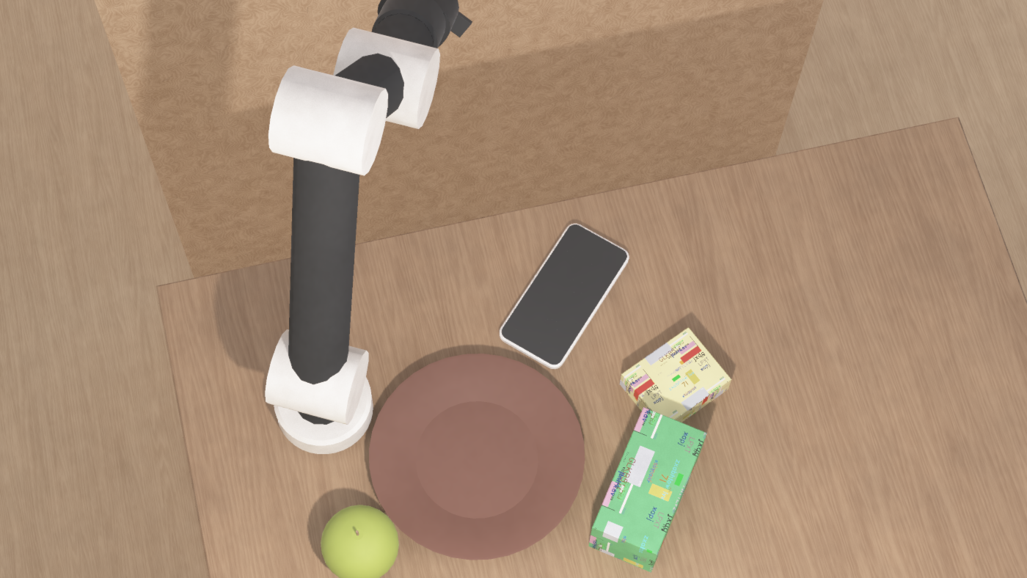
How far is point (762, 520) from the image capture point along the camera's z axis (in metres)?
1.851

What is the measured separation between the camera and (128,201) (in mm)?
2865

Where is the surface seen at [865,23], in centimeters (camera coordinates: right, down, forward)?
(55.3, -41.7, 300.1)

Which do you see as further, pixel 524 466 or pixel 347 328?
pixel 524 466

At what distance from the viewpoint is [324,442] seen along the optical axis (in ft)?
6.039

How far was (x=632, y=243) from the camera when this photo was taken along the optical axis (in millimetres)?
1963

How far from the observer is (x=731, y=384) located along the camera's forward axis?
6.249ft

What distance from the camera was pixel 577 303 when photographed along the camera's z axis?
192.7 cm

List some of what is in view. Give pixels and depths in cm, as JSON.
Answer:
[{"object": "plate", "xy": [477, 456], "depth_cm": 186.8}]

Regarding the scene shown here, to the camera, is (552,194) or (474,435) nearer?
(474,435)

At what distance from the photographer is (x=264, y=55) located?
2.250m

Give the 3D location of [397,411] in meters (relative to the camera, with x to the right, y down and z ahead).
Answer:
(-0.114, 0.121, 1.873)

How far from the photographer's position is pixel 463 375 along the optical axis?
189.1 centimetres

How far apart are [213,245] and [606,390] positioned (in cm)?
95.3

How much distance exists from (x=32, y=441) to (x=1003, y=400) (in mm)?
1433

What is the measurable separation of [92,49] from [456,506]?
4.575ft

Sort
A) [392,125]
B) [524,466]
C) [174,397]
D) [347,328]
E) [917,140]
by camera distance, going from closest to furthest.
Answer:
[347,328] → [524,466] → [917,140] → [392,125] → [174,397]

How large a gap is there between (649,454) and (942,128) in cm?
50.8
